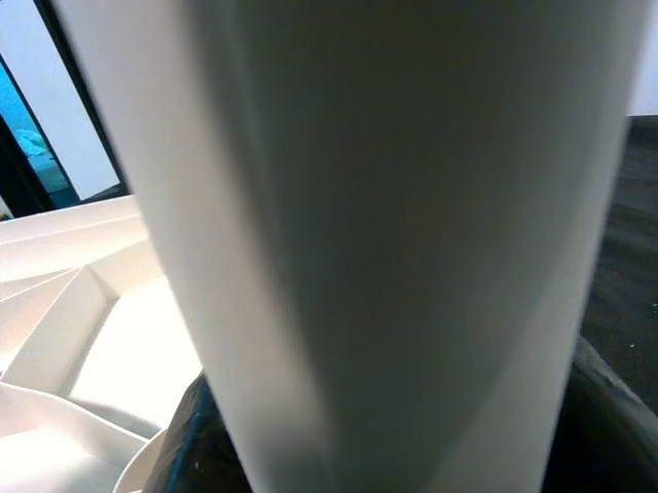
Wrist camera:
| the white leg at (391,235) camera depth (inches) | 1.9 |
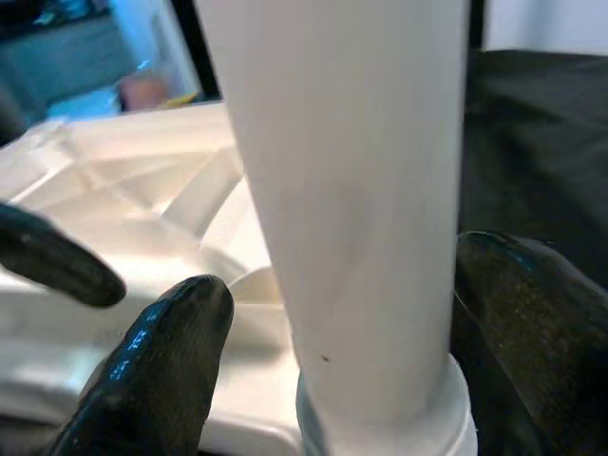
| the leg at (351,190) camera depth (inches) | 2.2 |
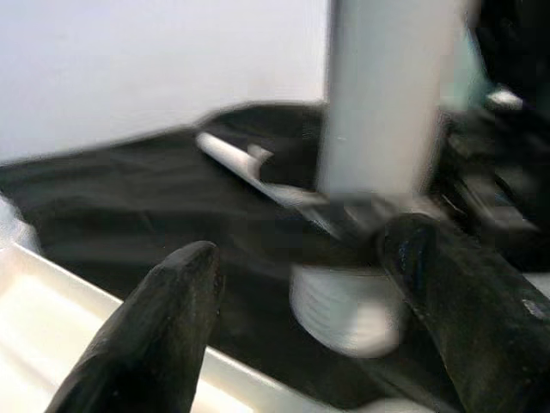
| the surface at (108,325) camera depth (inches) | 2.5 |
